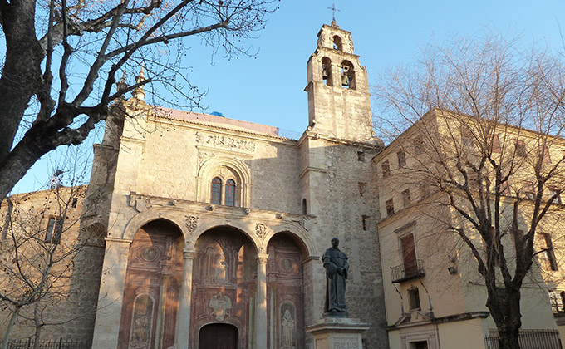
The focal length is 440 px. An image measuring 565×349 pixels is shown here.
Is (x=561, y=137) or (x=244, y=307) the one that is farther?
(x=244, y=307)

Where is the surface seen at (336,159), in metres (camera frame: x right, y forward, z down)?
(2.73, 22.08, -0.77)

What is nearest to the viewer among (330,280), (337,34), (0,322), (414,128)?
(330,280)

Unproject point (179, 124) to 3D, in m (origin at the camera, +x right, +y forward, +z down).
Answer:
(-4.87, 20.86, -2.38)

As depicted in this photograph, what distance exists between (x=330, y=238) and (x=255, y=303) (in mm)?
4414

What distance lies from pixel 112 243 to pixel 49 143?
493 inches

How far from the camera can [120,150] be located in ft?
61.3

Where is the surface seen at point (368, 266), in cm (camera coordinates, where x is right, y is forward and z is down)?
(396, 2023, 422)

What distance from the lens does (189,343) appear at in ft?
57.2

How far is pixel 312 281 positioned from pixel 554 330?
8.91 m

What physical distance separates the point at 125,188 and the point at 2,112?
537 inches

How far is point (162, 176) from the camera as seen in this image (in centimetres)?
1984

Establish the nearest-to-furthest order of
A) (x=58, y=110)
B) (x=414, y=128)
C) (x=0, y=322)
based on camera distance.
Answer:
(x=58, y=110) < (x=414, y=128) < (x=0, y=322)

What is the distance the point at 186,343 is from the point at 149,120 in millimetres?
9593

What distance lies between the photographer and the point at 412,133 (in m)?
13.7

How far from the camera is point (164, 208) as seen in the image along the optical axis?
17.9m

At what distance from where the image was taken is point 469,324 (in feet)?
47.6

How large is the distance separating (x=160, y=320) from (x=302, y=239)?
22.0 ft

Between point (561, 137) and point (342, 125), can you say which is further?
point (342, 125)

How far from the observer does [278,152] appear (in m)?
22.6

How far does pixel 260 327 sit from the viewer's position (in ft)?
56.9

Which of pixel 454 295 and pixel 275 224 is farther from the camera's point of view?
pixel 275 224

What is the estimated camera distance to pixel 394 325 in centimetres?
1833
